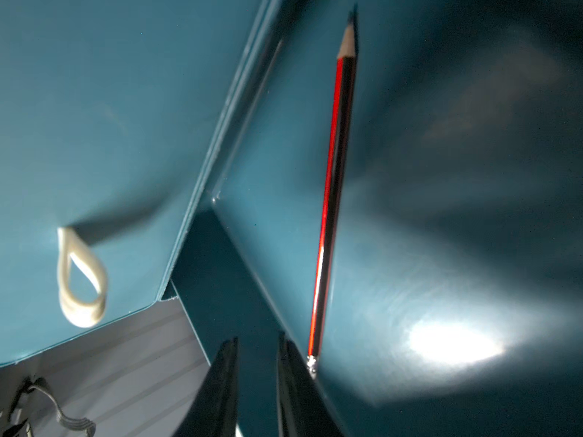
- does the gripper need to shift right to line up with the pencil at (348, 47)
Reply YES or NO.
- YES
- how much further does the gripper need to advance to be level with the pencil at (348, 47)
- 4.5 cm forward.
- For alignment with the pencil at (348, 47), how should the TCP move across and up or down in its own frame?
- 3.2 cm right, then 9.8 cm up.
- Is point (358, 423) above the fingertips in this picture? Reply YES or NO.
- NO.
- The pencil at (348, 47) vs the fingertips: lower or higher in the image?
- Higher.
